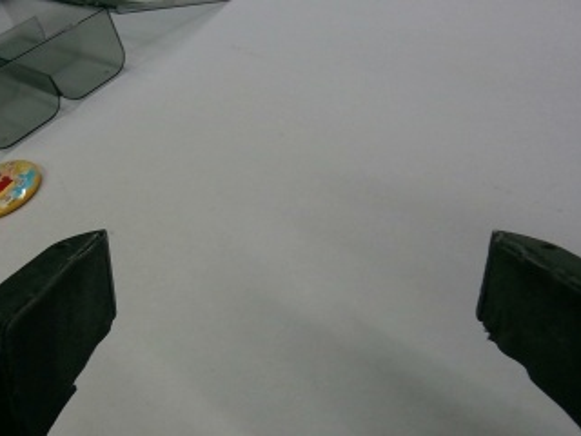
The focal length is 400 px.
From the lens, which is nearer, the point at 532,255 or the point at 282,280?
the point at 532,255

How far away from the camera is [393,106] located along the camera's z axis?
22.2 cm

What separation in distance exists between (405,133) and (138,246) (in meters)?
0.14

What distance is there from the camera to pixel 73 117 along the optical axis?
0.26 m

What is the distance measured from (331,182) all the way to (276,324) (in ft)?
0.25

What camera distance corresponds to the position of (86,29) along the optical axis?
0.833 ft

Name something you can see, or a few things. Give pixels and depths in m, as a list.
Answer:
- badge (2, 189): 0.206 m

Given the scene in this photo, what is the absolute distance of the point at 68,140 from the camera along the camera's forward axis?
24.0cm

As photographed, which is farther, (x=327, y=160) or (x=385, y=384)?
(x=327, y=160)

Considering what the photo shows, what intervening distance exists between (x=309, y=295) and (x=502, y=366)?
0.07m

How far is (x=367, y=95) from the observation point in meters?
0.23

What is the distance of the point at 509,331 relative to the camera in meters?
0.08

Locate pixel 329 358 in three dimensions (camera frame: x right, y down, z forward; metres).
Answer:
(0.013, 0.048, 0.135)

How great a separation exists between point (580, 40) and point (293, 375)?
0.833 feet

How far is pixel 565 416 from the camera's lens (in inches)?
4.66

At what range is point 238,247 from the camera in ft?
0.56

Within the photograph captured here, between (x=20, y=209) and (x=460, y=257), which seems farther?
(x=20, y=209)

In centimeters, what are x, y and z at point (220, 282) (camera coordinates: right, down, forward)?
(-2.9, 2.6, 15.9)
